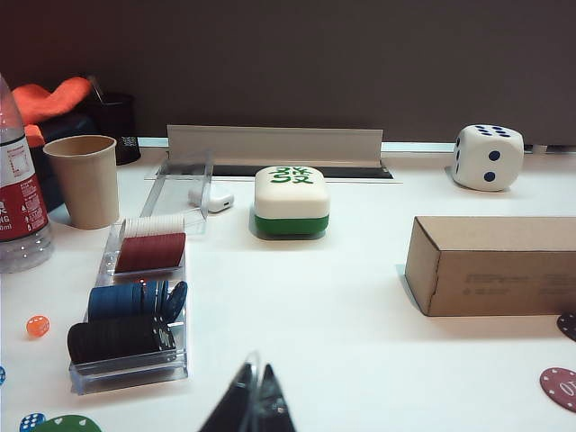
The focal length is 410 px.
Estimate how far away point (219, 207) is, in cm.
52.3
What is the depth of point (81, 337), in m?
0.274
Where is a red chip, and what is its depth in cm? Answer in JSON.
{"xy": [559, 389], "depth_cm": 29.2}
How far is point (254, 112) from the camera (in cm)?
71.6
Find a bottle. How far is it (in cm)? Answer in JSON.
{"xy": [18, 197], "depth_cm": 37.5}
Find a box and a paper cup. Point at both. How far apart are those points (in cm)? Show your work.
Box: at (490, 266), depth ≈ 34.1 cm
Paper cup: at (83, 180), depth ≈ 44.9 cm
Difference across the image ≈ 40.3 cm
Depth difference = 44.9 - 34.1 = 10.8 cm
Total distance = √(difference across the image² + depth difference²) = √(40.3² + 10.8²) = 41.7 cm
